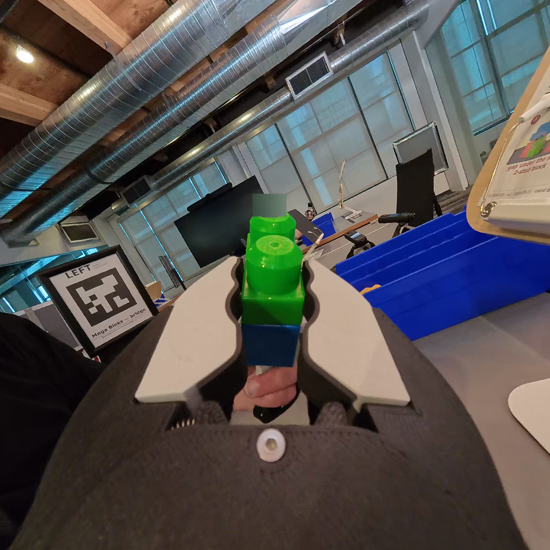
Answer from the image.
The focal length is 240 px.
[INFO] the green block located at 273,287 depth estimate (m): 0.115
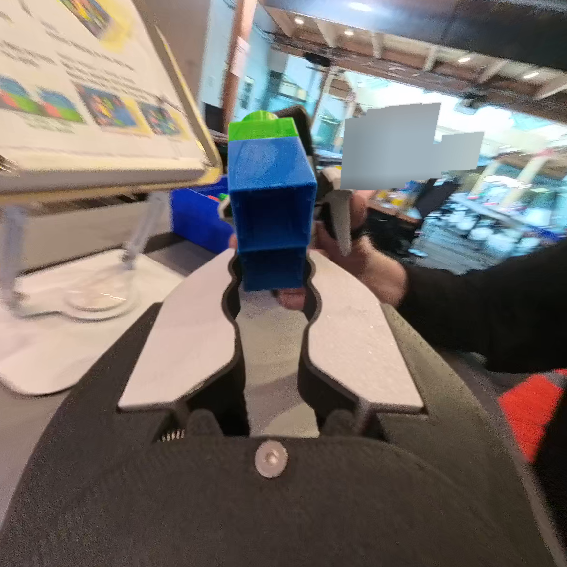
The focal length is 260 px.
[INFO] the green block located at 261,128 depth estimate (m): 0.116
